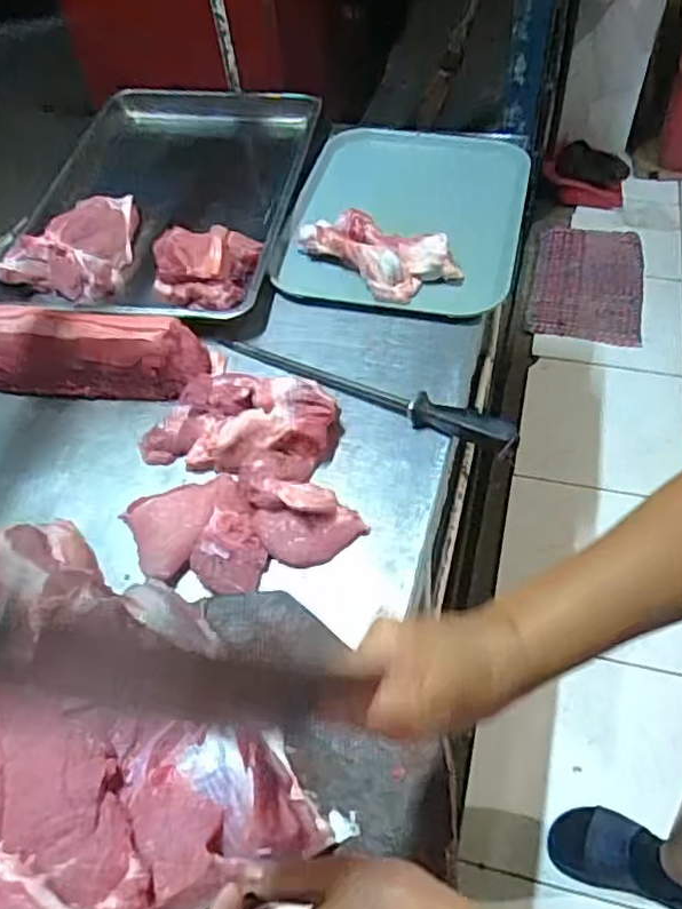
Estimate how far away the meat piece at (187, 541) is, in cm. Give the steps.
Opposite edges: (139, 565), (256, 529)
Real size ≈ 13.0 cm
Size in the image = √((256 - 139)² + (565 - 529)²) = 122 px
Focal length ≈ 670 px
Depth = focal length × real size / size in the image = 670 × 13.0 / 122 = 71.4 cm
